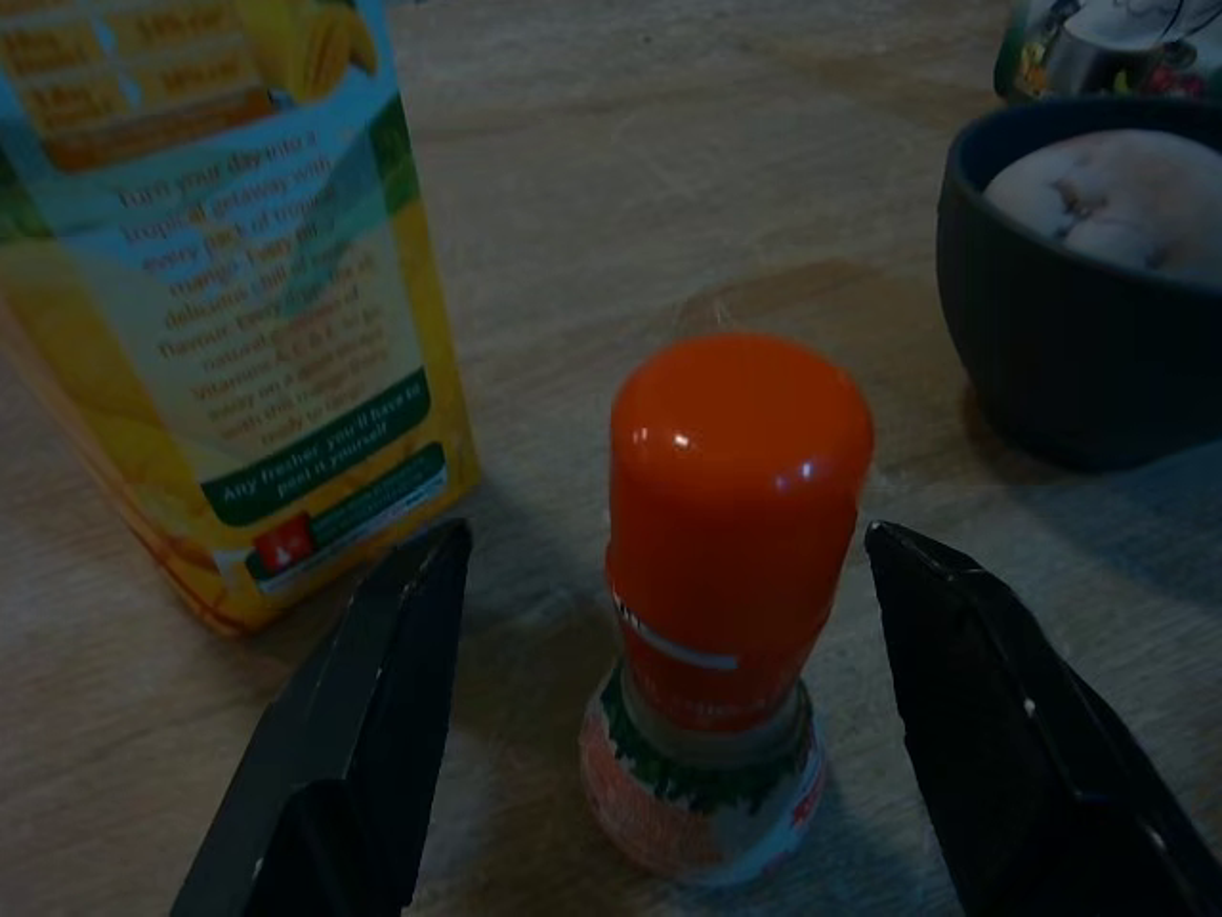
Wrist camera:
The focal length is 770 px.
Query: So how far away from us is the orange cap located at x=737, y=554 in this picture?
A) 41 mm
B) 75 mm
Result: B
Query: Ignore everything else; how wide is the orange cap located at x=737, y=554?
A) 49 mm
B) 13 mm
C) 7 mm
D) 25 mm
Result: D
